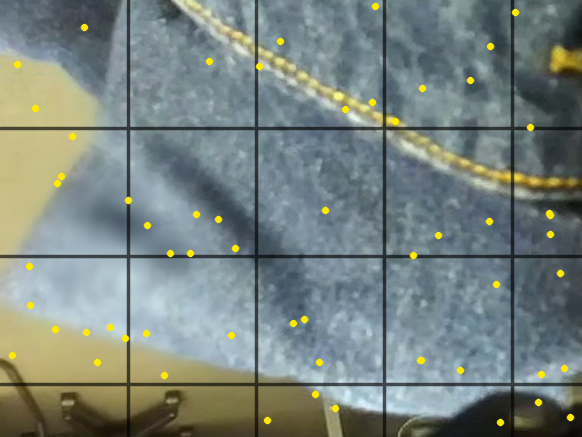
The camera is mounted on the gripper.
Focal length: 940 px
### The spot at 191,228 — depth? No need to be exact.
17 cm

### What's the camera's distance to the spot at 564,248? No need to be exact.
15 cm

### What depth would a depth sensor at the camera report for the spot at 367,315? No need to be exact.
16 cm

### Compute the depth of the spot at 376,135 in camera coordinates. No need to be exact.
15 cm

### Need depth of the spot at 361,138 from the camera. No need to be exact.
16 cm

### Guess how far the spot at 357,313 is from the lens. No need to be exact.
16 cm

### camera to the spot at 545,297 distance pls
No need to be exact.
15 cm

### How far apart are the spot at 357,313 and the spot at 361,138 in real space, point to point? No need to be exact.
3 cm

